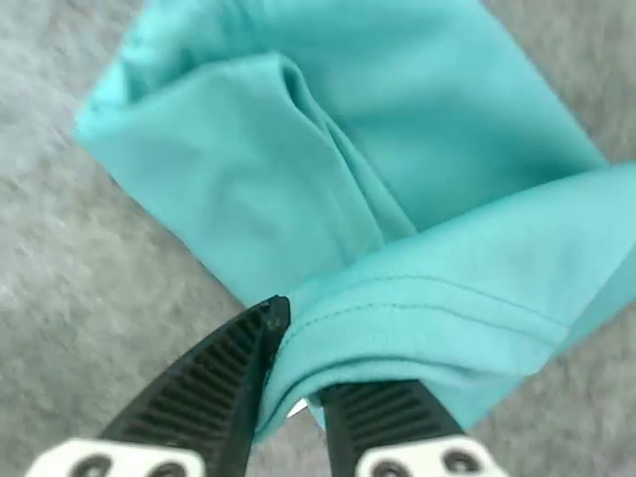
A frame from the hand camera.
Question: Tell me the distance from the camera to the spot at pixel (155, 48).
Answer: 13.1 cm

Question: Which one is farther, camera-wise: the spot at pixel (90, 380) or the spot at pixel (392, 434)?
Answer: the spot at pixel (90, 380)

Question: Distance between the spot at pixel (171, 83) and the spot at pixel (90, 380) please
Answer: 13.6 cm

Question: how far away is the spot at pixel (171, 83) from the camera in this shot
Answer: 13.5 cm

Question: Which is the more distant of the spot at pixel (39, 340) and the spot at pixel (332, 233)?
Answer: the spot at pixel (39, 340)

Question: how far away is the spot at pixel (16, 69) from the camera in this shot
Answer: 15.5 cm

